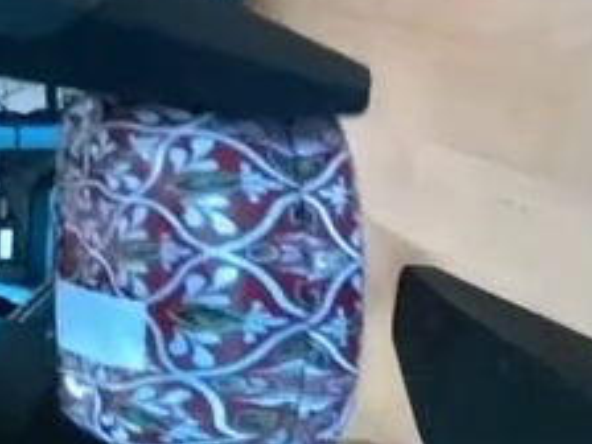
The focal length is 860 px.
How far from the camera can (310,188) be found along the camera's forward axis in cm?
11.3

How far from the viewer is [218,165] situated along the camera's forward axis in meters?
0.110

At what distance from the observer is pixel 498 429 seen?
0.302 ft

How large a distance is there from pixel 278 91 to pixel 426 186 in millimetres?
291

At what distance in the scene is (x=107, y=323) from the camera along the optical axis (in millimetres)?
109

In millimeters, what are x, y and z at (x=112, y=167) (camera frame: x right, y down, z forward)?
(-24, -7, 109)

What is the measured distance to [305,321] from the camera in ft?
0.370

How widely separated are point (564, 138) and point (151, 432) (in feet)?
0.811

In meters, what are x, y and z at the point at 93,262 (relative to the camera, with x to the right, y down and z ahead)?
(-0.026, 0.005, 0.109)

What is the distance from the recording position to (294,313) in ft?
0.367

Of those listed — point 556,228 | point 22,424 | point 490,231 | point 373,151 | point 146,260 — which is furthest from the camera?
point 373,151

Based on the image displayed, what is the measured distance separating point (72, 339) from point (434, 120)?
294 millimetres

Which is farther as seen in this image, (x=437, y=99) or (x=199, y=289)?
(x=437, y=99)

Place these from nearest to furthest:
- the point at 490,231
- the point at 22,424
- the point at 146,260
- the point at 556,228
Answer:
the point at 146,260 < the point at 22,424 < the point at 556,228 < the point at 490,231

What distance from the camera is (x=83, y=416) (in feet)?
0.394

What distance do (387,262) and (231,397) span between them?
312 mm

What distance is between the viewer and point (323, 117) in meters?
0.117

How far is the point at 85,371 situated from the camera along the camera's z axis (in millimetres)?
113

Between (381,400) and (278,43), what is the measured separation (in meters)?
0.337

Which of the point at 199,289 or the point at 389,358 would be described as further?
the point at 389,358

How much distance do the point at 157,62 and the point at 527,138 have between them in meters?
0.258

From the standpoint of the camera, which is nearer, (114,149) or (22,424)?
(114,149)

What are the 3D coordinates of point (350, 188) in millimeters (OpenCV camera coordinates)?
(7, -4, 117)
